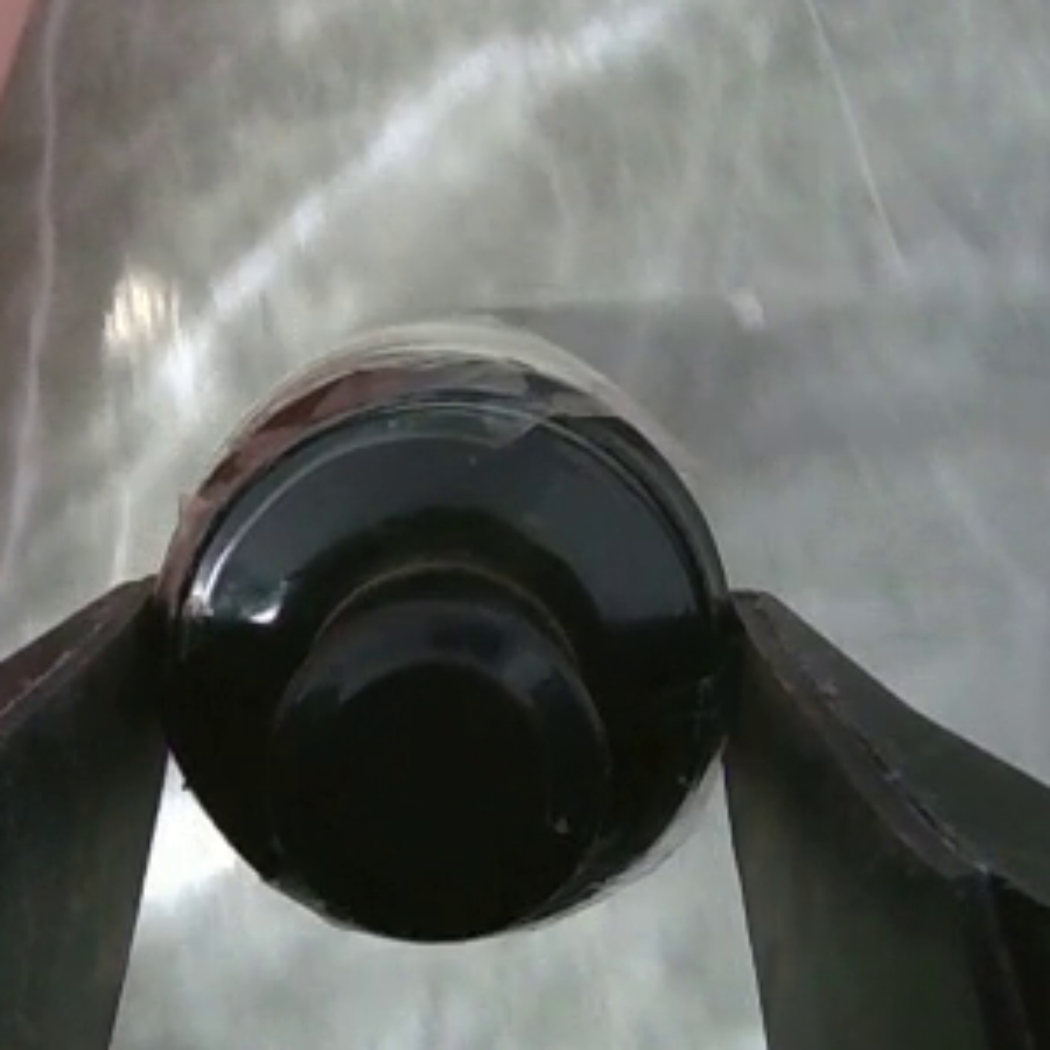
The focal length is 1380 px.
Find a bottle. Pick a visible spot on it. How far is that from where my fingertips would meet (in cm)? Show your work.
Where the fingertips would meet: pixel (444, 619), depth ≈ 14.9 cm
Bottle: pixel (446, 596), depth ≈ 11.6 cm
Forward = object depth - fingertip depth = 11.6 - 14.9 = -3.3 cm
Right of the fingertips ≈ 0.1 cm
Down from the fingertips ≈ -0.6 cm
Straight-line distance = √(forward² + right² + down²) = √((-3.3)² + 0.1² + (-0.6)²) = 3.4 cm
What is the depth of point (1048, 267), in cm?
24.8
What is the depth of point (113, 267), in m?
0.245
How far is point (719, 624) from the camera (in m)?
0.135
